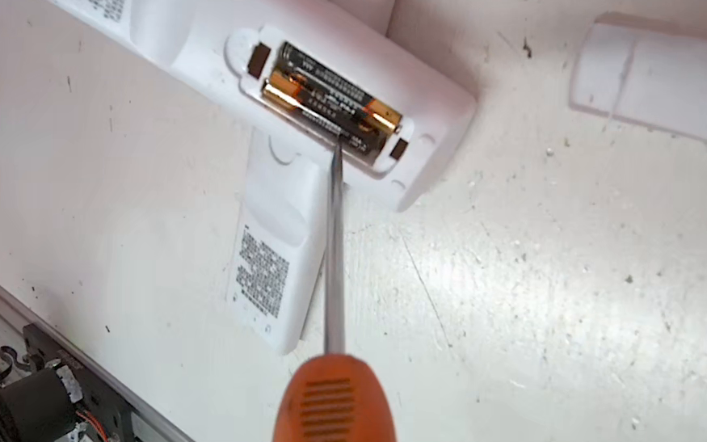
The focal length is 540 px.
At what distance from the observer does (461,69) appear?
0.194 m

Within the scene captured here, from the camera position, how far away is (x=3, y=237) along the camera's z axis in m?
0.562

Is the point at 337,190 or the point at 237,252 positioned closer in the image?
the point at 337,190

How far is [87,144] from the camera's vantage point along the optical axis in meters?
0.385

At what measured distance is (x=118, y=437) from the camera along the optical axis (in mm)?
461

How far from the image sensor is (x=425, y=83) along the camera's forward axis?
0.182m

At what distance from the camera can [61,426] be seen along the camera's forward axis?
0.481m

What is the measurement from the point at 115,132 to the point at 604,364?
0.313 metres

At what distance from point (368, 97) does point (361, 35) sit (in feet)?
0.062

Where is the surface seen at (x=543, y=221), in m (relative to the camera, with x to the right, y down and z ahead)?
(0.064, 0.000, 0.189)

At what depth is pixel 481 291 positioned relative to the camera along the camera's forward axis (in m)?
0.211

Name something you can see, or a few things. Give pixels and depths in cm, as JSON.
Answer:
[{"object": "orange screwdriver", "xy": [325, 440], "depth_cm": 9.4}]

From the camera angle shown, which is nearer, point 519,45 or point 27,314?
point 519,45

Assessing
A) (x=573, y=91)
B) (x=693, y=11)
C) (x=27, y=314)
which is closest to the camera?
(x=693, y=11)

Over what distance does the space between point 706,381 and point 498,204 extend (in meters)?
0.081

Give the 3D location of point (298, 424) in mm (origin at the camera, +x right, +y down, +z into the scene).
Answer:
(-10, 35, 98)

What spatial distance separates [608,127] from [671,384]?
7.9cm

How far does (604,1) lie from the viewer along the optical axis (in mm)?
161
